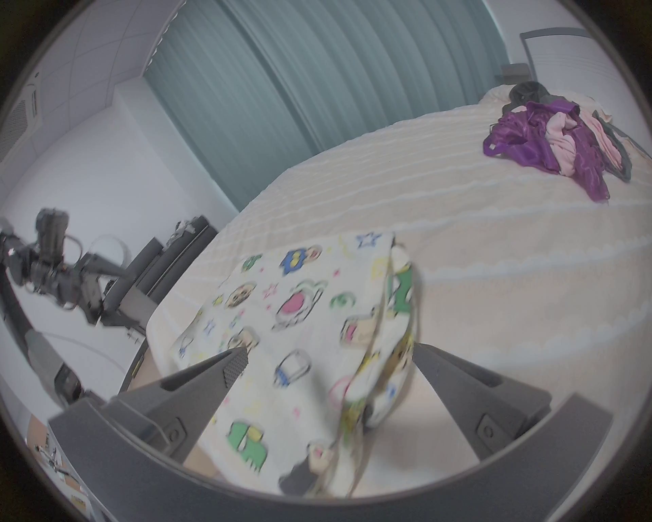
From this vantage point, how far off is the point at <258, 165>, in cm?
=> Close to 173.4cm.
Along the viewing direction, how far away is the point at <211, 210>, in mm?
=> 2058mm from the camera.
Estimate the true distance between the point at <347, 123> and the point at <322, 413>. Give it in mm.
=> Just about 1638mm.
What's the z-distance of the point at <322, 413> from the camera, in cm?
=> 9.2cm.
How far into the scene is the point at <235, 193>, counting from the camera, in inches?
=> Maybe 84.3in.
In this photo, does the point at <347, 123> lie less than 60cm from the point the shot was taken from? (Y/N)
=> N
